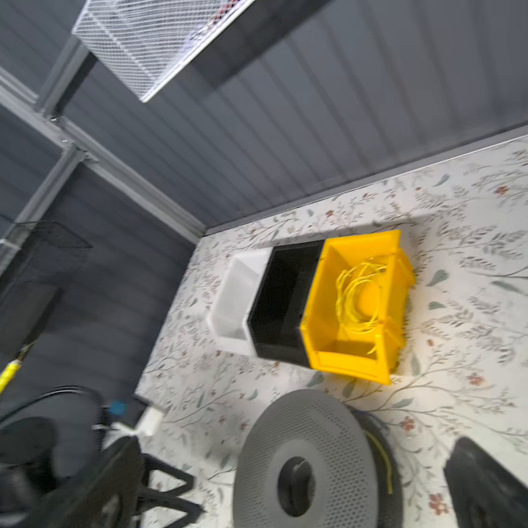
Which direction, left or right, aligns the end effector with the yellow bin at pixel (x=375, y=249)?
Answer:
Right.
Which direction, left or right, aligns the end effector with the perforated flange at pixel (x=306, y=427)?
Answer:
Right.
Ignoring left-right and up-down, how far ahead of the fingers along the tool axis is the perforated flange at pixel (x=306, y=427)?
Answer:
20.2 centimetres.
From the tips of the fingers, how far forward along the approach axis is the yellow bin?
Answer:
35.7 centimetres.
